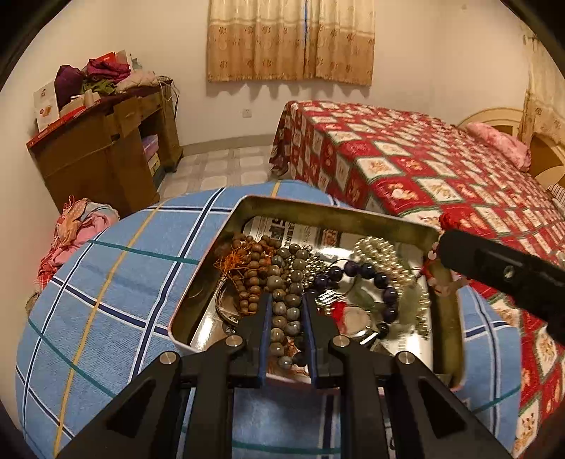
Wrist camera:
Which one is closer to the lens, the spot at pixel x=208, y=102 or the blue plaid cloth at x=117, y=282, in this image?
the blue plaid cloth at x=117, y=282
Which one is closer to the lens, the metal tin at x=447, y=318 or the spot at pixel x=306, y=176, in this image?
the metal tin at x=447, y=318
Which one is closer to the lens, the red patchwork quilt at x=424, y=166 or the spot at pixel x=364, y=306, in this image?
the spot at pixel x=364, y=306
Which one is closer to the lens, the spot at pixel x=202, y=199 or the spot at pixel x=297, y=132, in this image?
the spot at pixel x=202, y=199
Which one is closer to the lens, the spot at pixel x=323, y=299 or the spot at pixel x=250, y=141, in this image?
the spot at pixel x=323, y=299
